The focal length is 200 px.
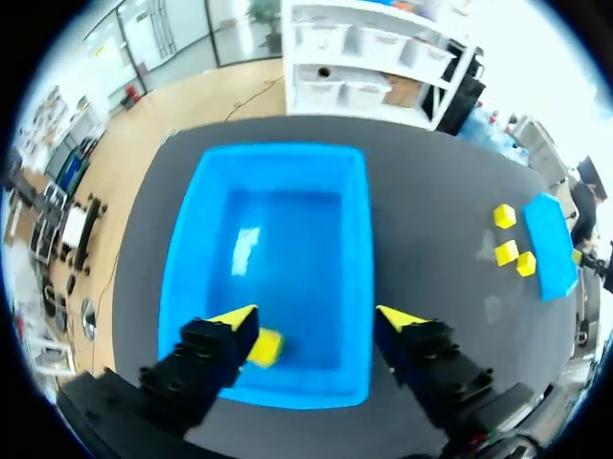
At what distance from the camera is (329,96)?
110.3 centimetres

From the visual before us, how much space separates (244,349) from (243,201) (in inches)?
7.65

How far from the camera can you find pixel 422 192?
0.263m

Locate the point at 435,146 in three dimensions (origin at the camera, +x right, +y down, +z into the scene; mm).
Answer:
(226, -165, 308)

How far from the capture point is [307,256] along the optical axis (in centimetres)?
21.8

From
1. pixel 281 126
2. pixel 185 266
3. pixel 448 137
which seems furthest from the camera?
pixel 448 137

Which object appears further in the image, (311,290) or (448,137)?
(448,137)

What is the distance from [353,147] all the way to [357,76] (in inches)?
47.41

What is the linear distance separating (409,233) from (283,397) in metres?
0.224

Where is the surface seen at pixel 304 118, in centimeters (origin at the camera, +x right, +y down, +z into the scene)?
(-2.1, -20.3, 31.2)

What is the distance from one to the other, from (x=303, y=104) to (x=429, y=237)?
1.334 metres

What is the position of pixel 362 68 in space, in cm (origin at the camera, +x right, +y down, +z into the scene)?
(34.6, -123.3, 109.5)

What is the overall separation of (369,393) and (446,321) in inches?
4.98

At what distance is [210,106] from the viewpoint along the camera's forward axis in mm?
1458

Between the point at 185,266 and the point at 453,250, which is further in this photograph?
the point at 453,250

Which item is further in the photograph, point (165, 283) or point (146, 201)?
point (146, 201)

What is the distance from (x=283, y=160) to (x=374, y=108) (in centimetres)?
134.4

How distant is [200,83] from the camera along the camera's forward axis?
170.6cm

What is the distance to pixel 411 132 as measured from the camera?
31.6 centimetres

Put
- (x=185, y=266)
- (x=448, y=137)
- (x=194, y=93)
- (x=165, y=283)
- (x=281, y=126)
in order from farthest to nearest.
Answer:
1. (x=194, y=93)
2. (x=448, y=137)
3. (x=281, y=126)
4. (x=185, y=266)
5. (x=165, y=283)

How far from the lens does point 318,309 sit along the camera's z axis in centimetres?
19.7

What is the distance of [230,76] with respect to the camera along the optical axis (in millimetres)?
1712

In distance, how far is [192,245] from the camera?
169 mm
